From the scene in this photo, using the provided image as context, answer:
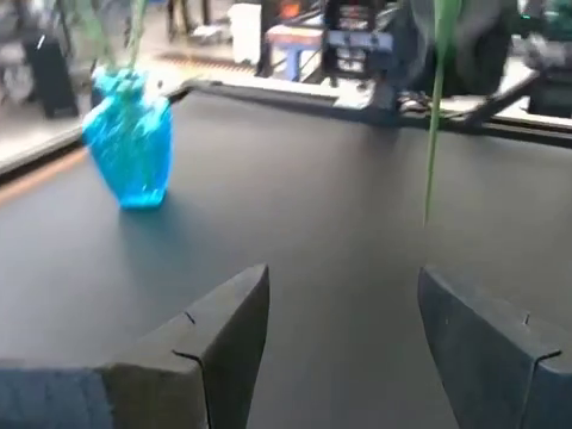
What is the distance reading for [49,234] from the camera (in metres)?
0.366

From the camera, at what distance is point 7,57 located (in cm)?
354.0

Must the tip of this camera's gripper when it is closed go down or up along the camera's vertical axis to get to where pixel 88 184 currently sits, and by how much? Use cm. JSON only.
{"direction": "up", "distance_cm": 5.4}

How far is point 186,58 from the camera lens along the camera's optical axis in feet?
16.005

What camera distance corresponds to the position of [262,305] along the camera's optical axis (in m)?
0.093

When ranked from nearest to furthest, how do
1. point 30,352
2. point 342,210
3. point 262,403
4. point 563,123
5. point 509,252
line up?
point 262,403
point 30,352
point 509,252
point 342,210
point 563,123

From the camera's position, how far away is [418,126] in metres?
0.627

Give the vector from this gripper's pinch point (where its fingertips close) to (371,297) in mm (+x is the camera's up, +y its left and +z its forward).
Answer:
(-45, -49, 190)

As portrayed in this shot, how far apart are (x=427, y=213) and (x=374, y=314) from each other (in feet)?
0.539

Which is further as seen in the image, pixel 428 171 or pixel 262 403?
pixel 428 171

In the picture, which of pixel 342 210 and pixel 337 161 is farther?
pixel 337 161

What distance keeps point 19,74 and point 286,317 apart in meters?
4.343

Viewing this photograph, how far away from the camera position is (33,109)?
3.424m

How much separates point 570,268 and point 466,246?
0.300ft

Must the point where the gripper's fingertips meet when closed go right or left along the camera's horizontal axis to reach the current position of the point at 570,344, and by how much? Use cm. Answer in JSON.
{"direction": "right", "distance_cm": 2.9}

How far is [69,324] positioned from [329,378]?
0.599 feet

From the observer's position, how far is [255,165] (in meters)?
0.496

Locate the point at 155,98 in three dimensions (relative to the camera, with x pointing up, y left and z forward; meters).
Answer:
(0.113, 0.127, 0.387)

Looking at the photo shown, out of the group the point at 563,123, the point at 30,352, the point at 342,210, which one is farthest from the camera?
the point at 563,123

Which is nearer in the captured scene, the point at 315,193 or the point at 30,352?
the point at 30,352

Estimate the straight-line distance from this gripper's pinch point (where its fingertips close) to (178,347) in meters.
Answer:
0.058

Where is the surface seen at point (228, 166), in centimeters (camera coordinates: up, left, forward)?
(6.0, 7.1, 49.0)

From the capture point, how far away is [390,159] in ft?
1.700

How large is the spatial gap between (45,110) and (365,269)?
3.665 meters

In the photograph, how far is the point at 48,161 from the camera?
48.6 centimetres

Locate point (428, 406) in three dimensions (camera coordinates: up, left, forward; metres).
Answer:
(-0.115, -0.085, 0.222)

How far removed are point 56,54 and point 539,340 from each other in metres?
3.761
